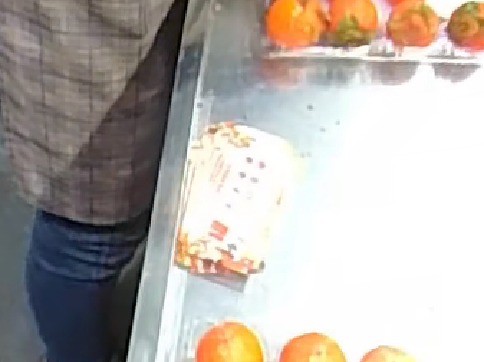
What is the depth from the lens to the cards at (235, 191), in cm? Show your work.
Edges: (247, 126), (224, 278)
Physical span parallel to the image plane ≈ 10.7 cm
Span in the image = √((247 − 224)² + (278 − 126)²) = 154 px
Focal length ≈ 900 px
Distance from the camera = focal length × physical span / span in the image = 900 × 10.7 / 154 = 62.5 cm
